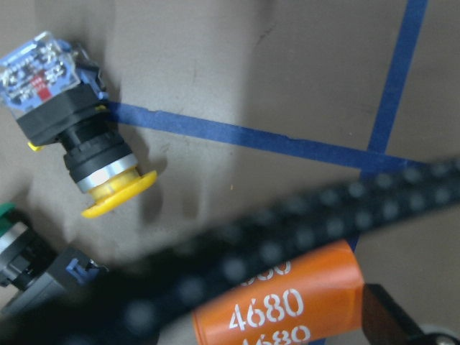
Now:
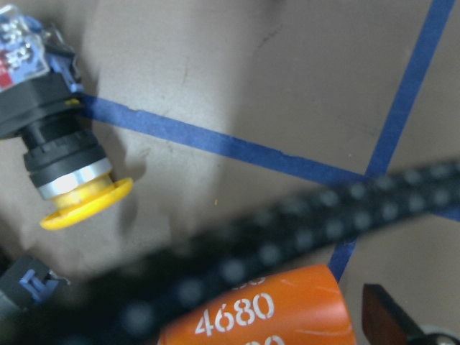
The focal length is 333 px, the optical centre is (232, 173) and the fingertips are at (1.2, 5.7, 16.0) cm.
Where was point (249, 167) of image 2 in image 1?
[258, 153]
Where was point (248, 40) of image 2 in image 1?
[247, 39]
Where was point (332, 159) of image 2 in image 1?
[334, 138]
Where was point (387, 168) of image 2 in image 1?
[388, 143]
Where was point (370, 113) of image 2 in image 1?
[365, 93]
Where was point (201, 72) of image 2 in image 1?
[208, 72]
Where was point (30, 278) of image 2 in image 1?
[75, 266]
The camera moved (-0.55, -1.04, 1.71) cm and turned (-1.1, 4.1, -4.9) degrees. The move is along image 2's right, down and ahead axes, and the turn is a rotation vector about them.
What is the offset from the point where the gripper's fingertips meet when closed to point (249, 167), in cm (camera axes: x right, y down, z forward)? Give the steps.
Same point in image 1: (258, 153)
Lens distortion: small
Corrected for the turn = (258, 153) rotated by (1.1, -4.1, 4.9) degrees = (236, 148)
Shift in y = 148 - 167 = -19 px
Pixels from centre = 148 - 173 = -25 px
Depth = (focal length * move down - pixels from centre * move ahead) / shift = (333 * (-1.04) - (-25) * 1.71) / (-19) = (-346.32 - (-42.75)) / (-19) = -303.57 / (-19) = 16.0 cm
Right of the camera = (x - centre x) * depth / focal length = (249 - 232) * 16.0 / 333 = 0.8 cm
Down from the camera = (y - centre y) * depth / focal length = (167 - 173) * 16.0 / 333 = -0.3 cm
Offset = (right, down, depth) - fingertips = (0.8, -0.3, 16.0) - (1.2, 5.7, 16.0) = (-0.4, -6.0, 0.0) cm
Is that point where the fingertips would close? no
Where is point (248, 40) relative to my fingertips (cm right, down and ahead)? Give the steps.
Same point in image 1: (247, 39)
Lens distortion: small
Corrected for the turn = (247, 39) rotated by (1.1, -4.1, 4.9) degrees = (235, 33)
Shift in x = 235 - 248 = -13 px
Pixels from centre = 235 - 232 = 3 px
Depth = (focal length * move right - pixels from centre * move ahead) / shift = (333 * (-0.55) - 3 * 1.71) / (-13) = (-183.15 - 5.13) / (-13) = -188.28 / (-13) = 14.5 cm
Right of the camera = (x - centre x) * depth / focal length = (248 - 232) * 14.5 / 333 = 0.7 cm
Down from the camera = (y - centre y) * depth / focal length = (40 - 173) * 14.5 / 333 = -5.8 cm
Offset = (right, down, depth) - fingertips = (0.7, -5.8, 14.5) - (1.2, 5.7, 16.0) = (-0.5, -11.5, -1.5) cm
Is that point where the fingertips would close? no
